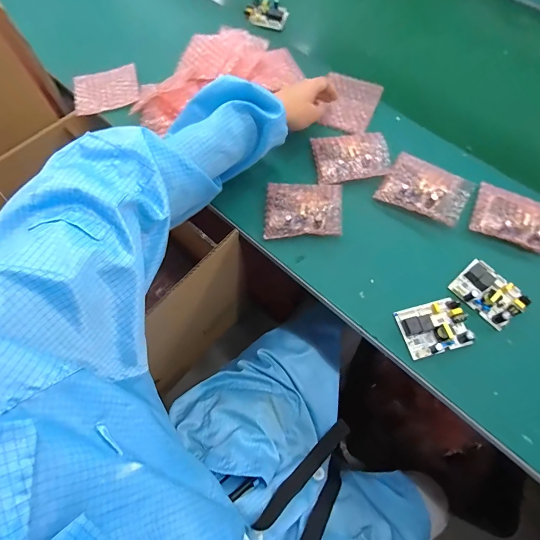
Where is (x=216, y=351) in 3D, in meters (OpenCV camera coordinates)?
(-0.162, 0.247, 1.030)

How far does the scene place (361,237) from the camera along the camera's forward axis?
0.498 m

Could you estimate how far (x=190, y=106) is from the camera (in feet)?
1.529

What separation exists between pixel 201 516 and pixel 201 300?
0.339 m

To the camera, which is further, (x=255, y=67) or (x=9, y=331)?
(x=255, y=67)

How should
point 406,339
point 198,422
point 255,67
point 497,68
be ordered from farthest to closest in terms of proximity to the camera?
point 497,68 > point 255,67 > point 198,422 > point 406,339

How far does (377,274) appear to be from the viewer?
477 millimetres

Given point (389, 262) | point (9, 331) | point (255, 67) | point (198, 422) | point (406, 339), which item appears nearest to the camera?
point (9, 331)

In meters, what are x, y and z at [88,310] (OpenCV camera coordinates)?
(-0.160, 0.036, 0.299)

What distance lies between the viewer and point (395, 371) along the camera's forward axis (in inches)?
37.56

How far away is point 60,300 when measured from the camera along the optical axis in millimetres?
275

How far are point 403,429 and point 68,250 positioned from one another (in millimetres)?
935

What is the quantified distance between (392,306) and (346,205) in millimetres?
162

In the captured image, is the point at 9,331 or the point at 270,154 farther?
the point at 270,154

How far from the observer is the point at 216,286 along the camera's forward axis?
58.9cm

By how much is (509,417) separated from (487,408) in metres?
0.025

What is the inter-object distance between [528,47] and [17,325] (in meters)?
0.941

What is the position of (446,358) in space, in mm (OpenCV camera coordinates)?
(222, 112, 428)

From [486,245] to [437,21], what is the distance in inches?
22.84

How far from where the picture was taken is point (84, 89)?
631mm

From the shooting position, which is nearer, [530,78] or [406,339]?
[406,339]

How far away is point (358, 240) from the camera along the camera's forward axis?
0.495 m

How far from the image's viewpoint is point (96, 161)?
35.8cm
